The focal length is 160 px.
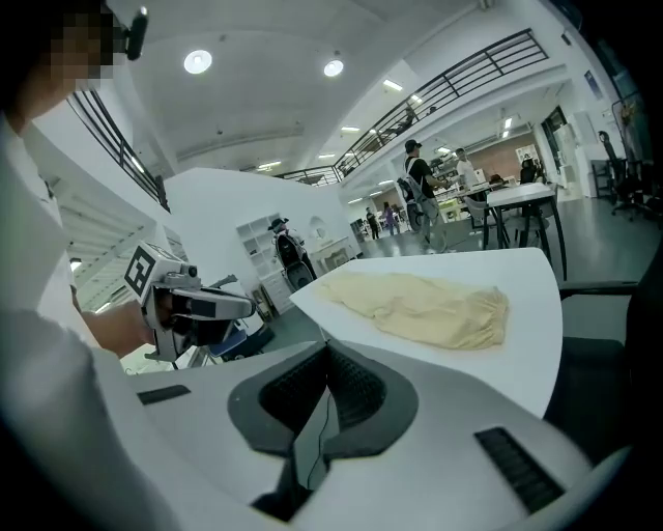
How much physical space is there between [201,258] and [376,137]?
632.9 centimetres

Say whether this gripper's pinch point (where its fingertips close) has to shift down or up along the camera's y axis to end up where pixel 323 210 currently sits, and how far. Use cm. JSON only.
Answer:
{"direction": "up", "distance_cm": 148.9}

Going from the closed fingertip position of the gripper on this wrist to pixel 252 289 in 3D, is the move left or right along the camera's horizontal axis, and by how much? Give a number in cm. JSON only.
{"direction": "left", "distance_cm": 152.7}

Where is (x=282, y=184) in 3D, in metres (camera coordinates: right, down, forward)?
(-1.140, -1.936, 3.553)

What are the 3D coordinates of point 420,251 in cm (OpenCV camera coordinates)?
(187.8, -22.7, 294.5)

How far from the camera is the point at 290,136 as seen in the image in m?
6.13

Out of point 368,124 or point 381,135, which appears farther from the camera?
point 368,124

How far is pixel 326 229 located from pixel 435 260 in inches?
143.85

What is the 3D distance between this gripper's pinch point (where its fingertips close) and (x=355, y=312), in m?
0.47

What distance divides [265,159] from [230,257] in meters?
6.90

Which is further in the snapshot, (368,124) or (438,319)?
(368,124)

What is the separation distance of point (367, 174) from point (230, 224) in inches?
191.50

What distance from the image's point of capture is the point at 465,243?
7.199 ft

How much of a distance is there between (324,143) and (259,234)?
20.857ft

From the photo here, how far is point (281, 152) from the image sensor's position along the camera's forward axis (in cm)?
708.5

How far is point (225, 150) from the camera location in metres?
5.00

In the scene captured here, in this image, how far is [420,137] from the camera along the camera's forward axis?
3.26 metres

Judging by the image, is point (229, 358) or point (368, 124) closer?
point (229, 358)

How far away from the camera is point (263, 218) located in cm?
316.6

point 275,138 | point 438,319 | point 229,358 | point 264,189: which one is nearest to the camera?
point 438,319

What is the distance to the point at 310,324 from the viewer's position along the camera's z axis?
2.14m

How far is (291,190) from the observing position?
3664mm

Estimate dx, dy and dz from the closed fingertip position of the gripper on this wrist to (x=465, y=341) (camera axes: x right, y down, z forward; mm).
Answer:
(268, 98, 117)

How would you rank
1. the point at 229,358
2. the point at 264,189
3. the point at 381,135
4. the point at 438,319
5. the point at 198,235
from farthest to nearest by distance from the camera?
the point at 381,135, the point at 264,189, the point at 198,235, the point at 229,358, the point at 438,319

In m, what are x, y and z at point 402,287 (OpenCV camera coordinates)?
(0.261, 0.089, 0.519)

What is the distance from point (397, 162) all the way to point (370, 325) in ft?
18.79

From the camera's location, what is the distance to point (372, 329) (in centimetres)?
42.2
